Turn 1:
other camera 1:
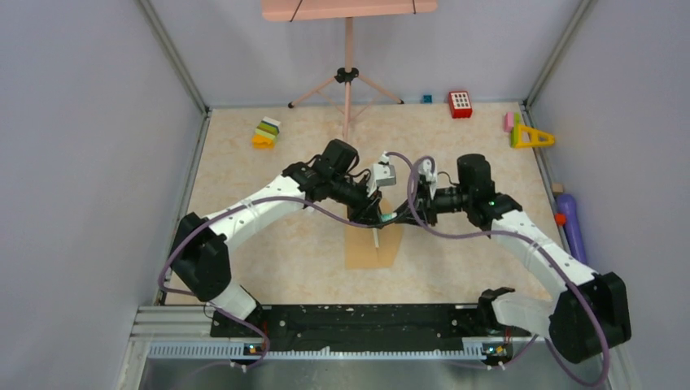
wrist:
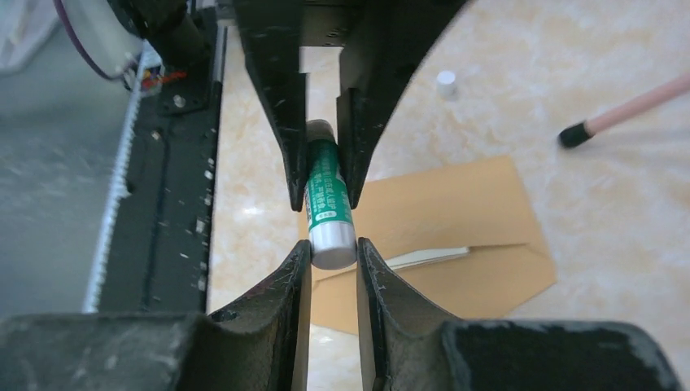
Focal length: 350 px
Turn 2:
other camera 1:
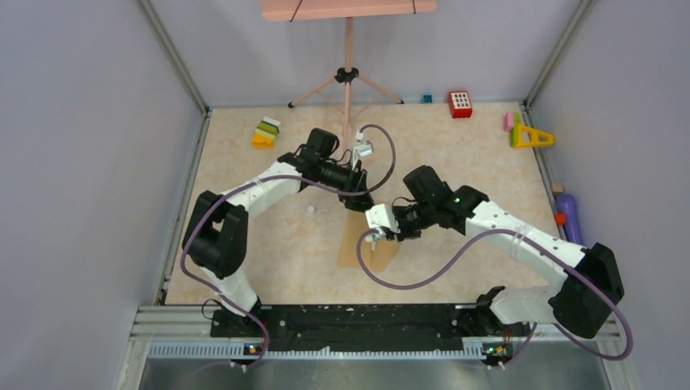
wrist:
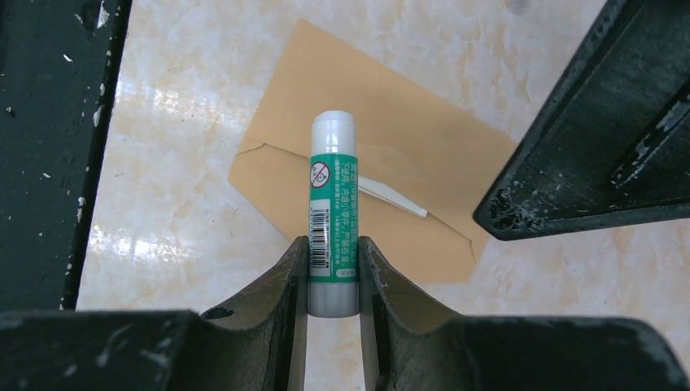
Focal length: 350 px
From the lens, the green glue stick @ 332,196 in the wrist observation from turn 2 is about 12.9 centimetres away.
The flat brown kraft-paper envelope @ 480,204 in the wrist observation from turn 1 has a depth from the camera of 33.2 centimetres.
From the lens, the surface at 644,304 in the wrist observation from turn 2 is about 36.0 centimetres away.
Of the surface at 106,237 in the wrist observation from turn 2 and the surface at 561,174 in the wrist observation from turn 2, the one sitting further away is the surface at 106,237 in the wrist observation from turn 2.
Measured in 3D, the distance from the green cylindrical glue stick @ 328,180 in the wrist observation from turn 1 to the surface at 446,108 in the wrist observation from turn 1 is 27.8 centimetres.
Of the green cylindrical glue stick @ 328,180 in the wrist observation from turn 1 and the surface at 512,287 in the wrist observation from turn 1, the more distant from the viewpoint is the surface at 512,287 in the wrist observation from turn 1.
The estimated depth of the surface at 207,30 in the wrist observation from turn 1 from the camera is 50.7 centimetres.
